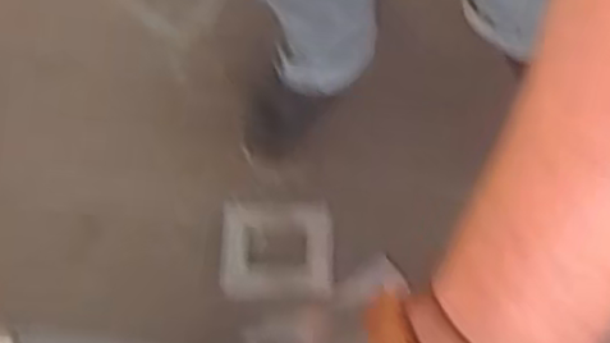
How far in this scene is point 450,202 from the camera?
3.884 ft

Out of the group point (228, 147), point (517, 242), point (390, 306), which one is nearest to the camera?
point (517, 242)

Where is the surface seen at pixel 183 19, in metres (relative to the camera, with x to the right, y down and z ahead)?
(-0.173, -0.217, 1.300)

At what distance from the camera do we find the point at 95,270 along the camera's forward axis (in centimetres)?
120.9

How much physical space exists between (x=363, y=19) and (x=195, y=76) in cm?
26.2

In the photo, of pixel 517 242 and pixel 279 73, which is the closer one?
pixel 517 242

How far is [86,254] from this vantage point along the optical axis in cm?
122.8

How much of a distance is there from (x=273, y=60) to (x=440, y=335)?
34.74 inches

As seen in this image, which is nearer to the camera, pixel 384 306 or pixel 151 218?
pixel 384 306

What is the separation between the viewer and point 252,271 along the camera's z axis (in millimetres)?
1204

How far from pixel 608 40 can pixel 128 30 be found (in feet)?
4.001

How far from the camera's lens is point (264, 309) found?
1.184 metres

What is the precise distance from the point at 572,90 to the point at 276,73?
93.7 cm

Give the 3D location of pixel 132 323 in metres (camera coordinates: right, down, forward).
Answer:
(-0.216, 0.190, 1.172)

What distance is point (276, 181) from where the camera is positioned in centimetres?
124.6

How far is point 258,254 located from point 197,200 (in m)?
0.112

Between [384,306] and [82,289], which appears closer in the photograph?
[384,306]

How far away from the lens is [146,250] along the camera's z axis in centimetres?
121.7

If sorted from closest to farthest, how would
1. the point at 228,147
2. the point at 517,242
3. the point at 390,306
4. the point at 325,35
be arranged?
the point at 517,242 < the point at 390,306 < the point at 325,35 < the point at 228,147

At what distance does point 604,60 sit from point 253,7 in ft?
3.309

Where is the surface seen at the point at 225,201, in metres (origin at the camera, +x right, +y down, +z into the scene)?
(-0.106, 0.040, 1.239)

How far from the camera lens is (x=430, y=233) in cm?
118.2

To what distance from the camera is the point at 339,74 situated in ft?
4.051
